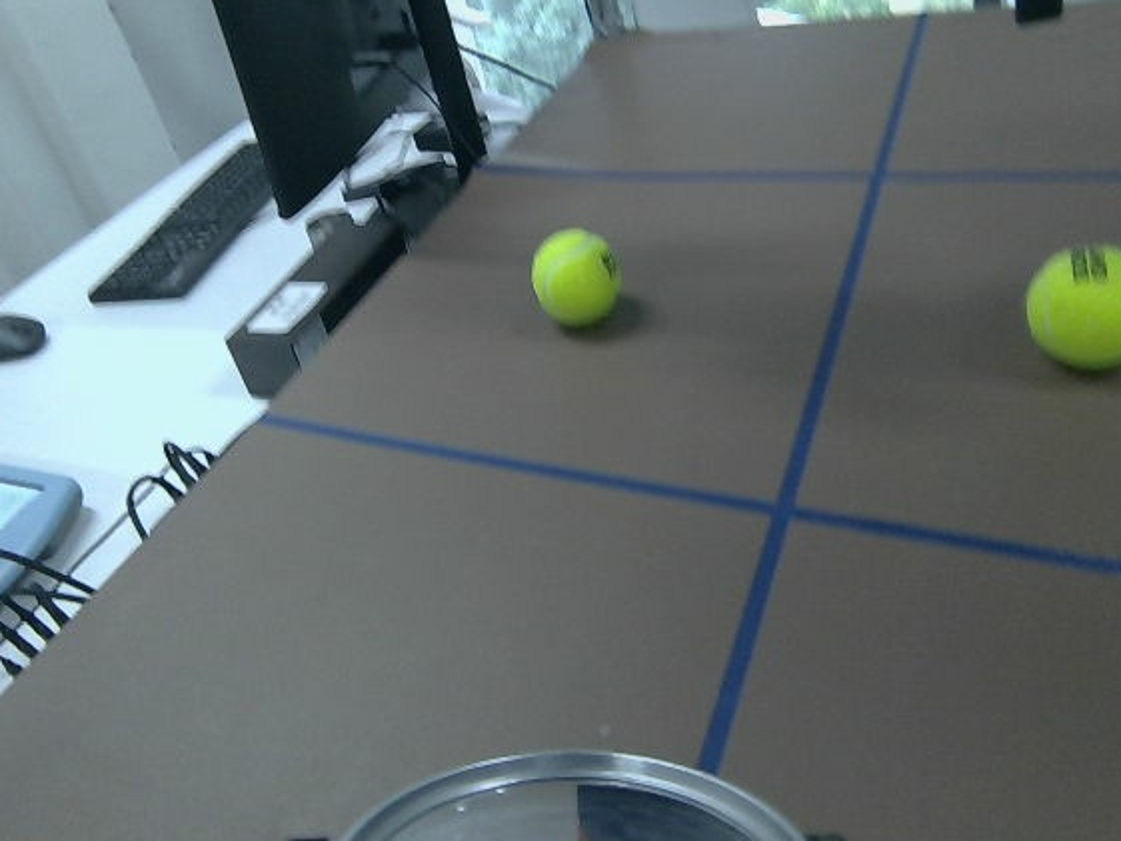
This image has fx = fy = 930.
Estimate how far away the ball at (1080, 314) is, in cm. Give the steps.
Actual size ≈ 7.4 cm
Opposite edges: (1080, 246), (1080, 368)
Size in the image = 368 − 246 = 122 px
Depth = focal length × actual size ÷ size in the image = 930 × 7.4 ÷ 122 = 56.4 cm
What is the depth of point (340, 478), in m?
0.649
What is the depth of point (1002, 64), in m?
0.902
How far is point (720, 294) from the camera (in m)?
0.719
